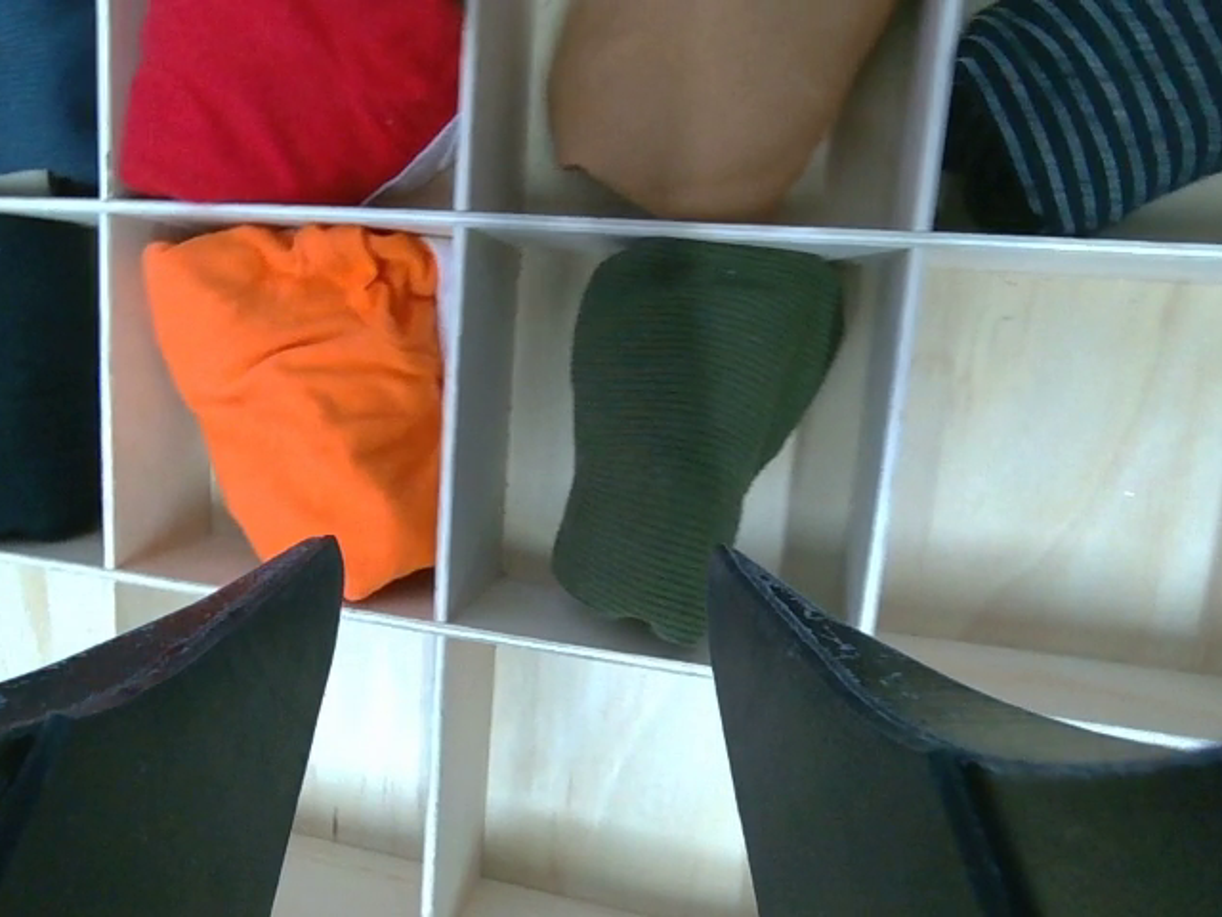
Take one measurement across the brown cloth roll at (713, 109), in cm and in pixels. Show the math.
Actual size ≈ 7.3 cm
Endpoints: (548, 109), (839, 109)
Size in pixels = 839 - 548 = 291 px
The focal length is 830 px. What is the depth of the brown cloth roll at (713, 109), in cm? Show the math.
Depth = focal length × actual size / size in pixels = 830 × 7.3 / 291 = 20.8 cm
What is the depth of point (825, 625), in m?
0.102
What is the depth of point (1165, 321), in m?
0.216
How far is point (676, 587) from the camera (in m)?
0.206
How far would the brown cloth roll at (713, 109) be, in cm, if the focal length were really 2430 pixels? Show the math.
Depth = focal length × actual size / size in pixels = 2430 × 7.3 / 291 = 61.0 cm
